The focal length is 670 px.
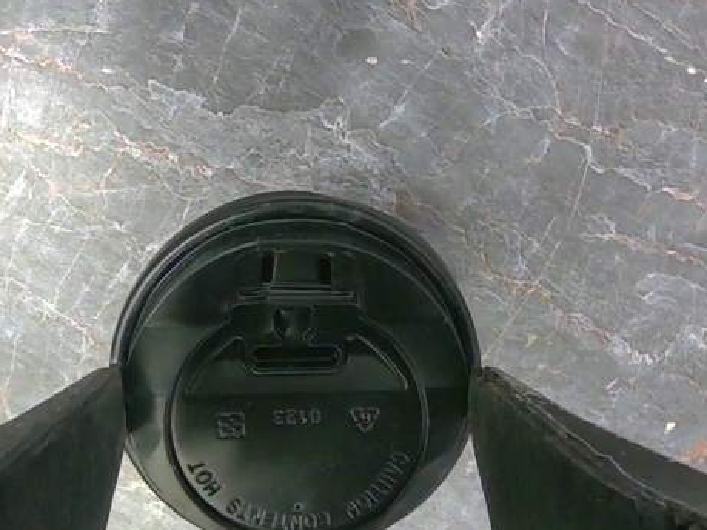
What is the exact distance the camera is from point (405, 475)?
154 millimetres

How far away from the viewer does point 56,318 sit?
241mm

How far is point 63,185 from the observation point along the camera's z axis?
23.2 centimetres

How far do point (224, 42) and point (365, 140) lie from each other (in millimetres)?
59

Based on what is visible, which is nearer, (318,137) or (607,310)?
(318,137)

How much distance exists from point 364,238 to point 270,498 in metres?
0.064

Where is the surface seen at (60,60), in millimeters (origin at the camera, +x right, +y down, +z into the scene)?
(-100, -70, 225)

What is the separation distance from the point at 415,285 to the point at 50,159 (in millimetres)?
152

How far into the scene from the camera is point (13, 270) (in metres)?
0.236

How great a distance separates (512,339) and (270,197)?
14.3cm

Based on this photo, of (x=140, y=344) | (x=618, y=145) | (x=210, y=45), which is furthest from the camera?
(x=618, y=145)

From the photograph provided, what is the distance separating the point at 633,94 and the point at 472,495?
16.6cm

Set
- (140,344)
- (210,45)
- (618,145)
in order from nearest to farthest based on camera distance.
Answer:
(140,344)
(210,45)
(618,145)

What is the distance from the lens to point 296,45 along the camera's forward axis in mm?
233

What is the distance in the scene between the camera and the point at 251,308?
143mm

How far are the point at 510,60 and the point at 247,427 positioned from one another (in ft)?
0.537

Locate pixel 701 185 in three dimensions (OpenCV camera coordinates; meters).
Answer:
(0.129, -0.029, 0.259)

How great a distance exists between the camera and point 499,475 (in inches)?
4.96

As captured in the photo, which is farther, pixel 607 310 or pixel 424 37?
pixel 607 310

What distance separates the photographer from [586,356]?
10.55 inches

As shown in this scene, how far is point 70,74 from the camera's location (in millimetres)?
226

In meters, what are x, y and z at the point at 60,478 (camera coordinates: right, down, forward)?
(-0.047, 0.034, 0.102)
